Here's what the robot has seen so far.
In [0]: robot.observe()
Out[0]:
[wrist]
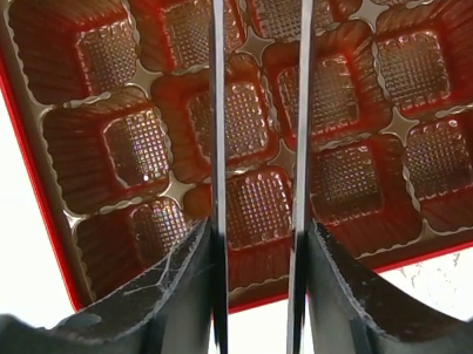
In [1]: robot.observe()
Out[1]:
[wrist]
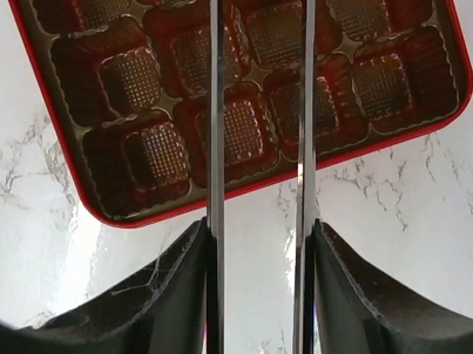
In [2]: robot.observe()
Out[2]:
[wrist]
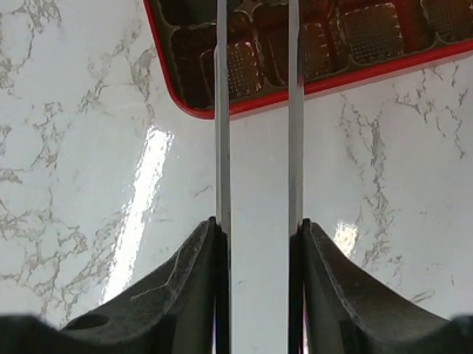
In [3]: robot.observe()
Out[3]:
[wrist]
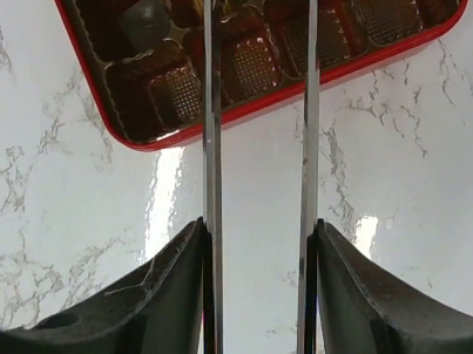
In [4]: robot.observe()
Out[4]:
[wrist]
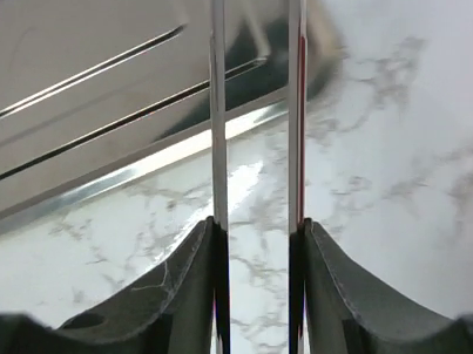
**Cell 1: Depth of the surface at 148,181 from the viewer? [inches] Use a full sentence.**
The z-distance from the camera to the surface at 148,181 is 10.2 inches.

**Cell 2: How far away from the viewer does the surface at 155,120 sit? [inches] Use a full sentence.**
The camera sees the surface at 155,120 at a depth of 11.4 inches.

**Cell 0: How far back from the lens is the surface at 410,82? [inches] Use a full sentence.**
The image puts the surface at 410,82 at a depth of 8.0 inches.

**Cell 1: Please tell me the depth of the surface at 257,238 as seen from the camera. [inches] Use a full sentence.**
The surface at 257,238 appears at a camera distance of 10.4 inches.

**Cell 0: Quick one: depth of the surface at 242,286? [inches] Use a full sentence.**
Judging by eye, the surface at 242,286 is 6.8 inches from the camera.

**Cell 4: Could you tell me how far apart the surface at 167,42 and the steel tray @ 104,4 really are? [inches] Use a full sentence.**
Measured in 3D, the distance from the surface at 167,42 to the steel tray @ 104,4 is 2.3 inches.

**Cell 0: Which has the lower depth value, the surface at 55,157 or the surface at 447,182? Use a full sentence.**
Between the surface at 55,157 and the surface at 447,182, the one closer to the camera is the surface at 55,157.

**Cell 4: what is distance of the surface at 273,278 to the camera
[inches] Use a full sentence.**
The distance between the lens and the surface at 273,278 is 11.3 inches.

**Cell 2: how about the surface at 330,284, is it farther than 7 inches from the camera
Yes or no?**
no

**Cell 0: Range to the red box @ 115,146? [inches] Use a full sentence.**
Seen from the camera, the red box @ 115,146 lies at a depth of 8.6 inches.

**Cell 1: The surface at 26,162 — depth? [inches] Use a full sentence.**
The estimated depth of the surface at 26,162 from the camera is 10.4 inches.

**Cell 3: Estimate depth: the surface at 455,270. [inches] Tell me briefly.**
The surface at 455,270 is at a depth of 10.3 inches.

